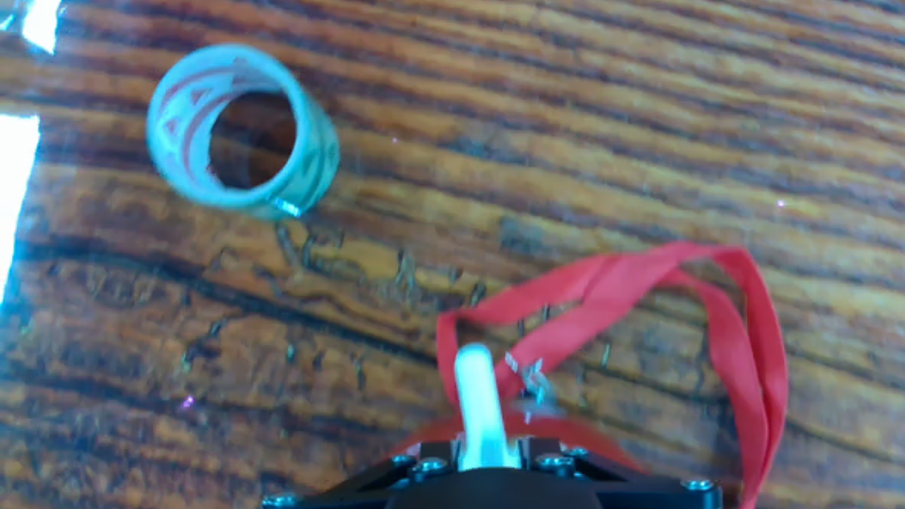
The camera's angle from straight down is 7 degrees.
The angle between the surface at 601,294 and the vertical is 65 degrees.
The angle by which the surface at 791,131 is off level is 0 degrees.
